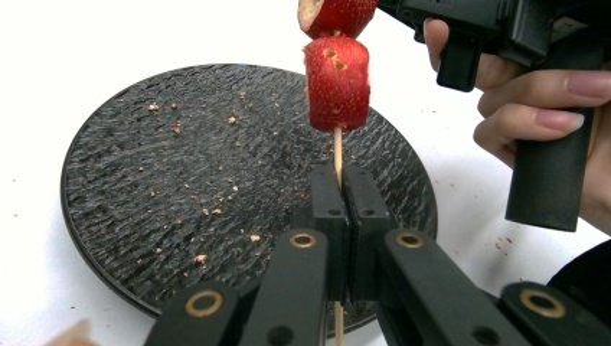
Question: I'm wondering whether the red fruit slice at x=336, y=54 is less wide than 0.7 cm. Return a boolean.
Answer: False

Question: What does the red fruit slice at x=336, y=54 measure lengthwise? Report lengths in centimetres. Reply in plain English.
Answer: Measured along its longest side, the red fruit slice at x=336, y=54 is about 2.7 cm.

Question: Which sits closer to the camera, the thin wooden skewer at x=337, y=160 or the black textured plate, in this frame? Reply in plain English.
Answer: When the thin wooden skewer at x=337, y=160 and the black textured plate are compared by distance to the camera, the closer is the thin wooden skewer.

